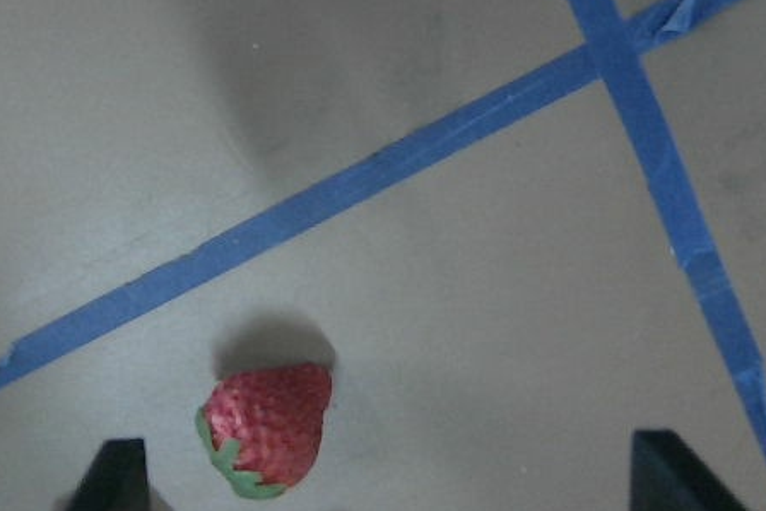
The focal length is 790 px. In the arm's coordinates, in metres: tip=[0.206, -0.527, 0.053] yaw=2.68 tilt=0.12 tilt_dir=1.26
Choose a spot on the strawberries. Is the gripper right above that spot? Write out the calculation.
Strawberries: pixel (265, 426)
Where the gripper would land: (366, 334)
Error right in the image ≈ -0.026 m
Error up in the image ≈ -0.011 m
Image right, in the arm's axes = (cos(yaw), sin(yaw)) = (cos(2.68), sin(2.68)) = (-0.895, 0.445)
Image up, in the arm's axes = (-sin(yaw), cos(yaw)) = (-0.445, -0.895)
Move = error right × image right + error up × image up = -0.026 × (-0.895, 0.445) + (-0.011) × (-0.445, -0.895) = (0.028, -0.002) m
New position = tip + move = (0.206, -0.527) + (0.028, -0.002) = (0.234, -0.529) m
Length of the move = √(0.028² + (-0.002)²) = 0.028 m
Lined up (within 0.02 m)? 0.028 ≥ 0.02, so no
